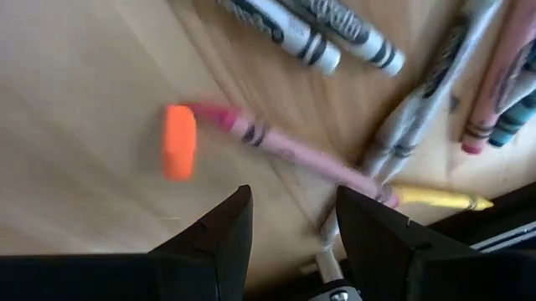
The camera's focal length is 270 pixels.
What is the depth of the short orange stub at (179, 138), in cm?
9.6
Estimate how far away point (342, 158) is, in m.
0.118
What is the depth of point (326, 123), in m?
0.105
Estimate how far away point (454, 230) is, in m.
0.162
